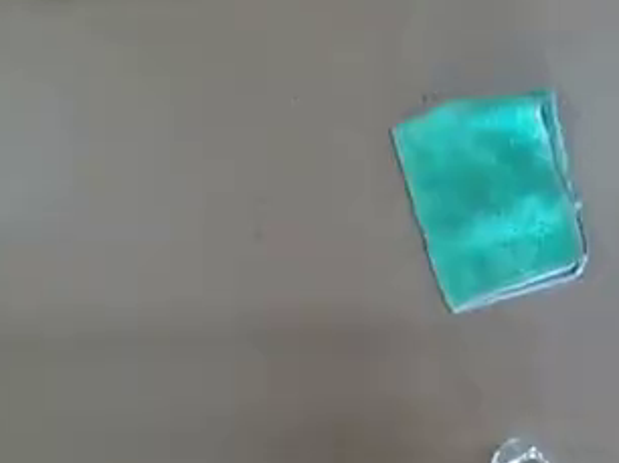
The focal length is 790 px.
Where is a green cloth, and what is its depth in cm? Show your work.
Pixel: (488, 197)
Edge pixels: (466, 99), (526, 292)
Span in the image = √((526 − 466)² + (292 − 99)²) = 202 px
Real span ≈ 14.8 cm
Distance from the camera = focal length × real span / span in the image = 790 × 14.8 / 202 = 57.9 cm
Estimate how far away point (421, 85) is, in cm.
58.1
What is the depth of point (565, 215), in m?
0.575
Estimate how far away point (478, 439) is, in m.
0.617
